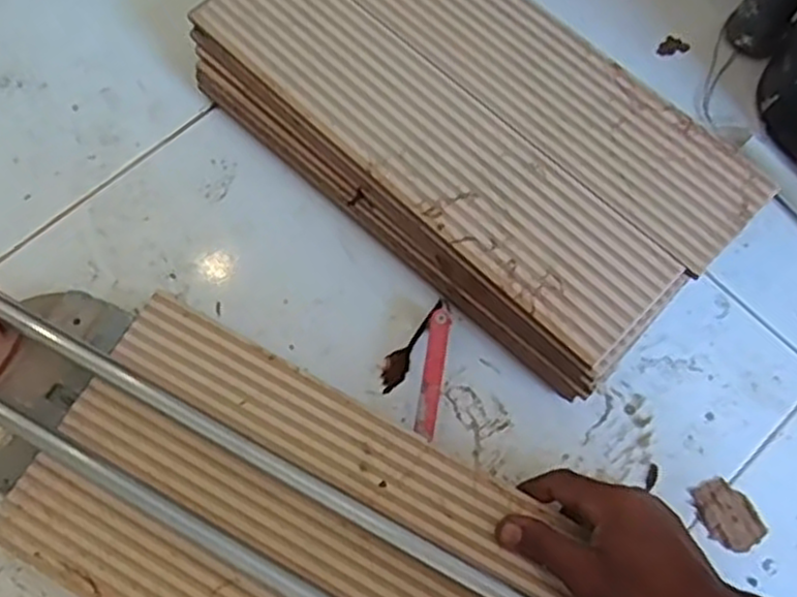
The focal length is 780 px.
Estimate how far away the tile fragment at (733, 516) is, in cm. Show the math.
Edge pixels: (703, 481), (750, 550)
Real size ≈ 5.9 cm
Apparent size = sqrt((750 - 703)^2 + (550 - 481)^2) = 83 px
Distance from the camera = focal length * real size / apparent size = 780 * 5.9 / 83 = 55.4 cm
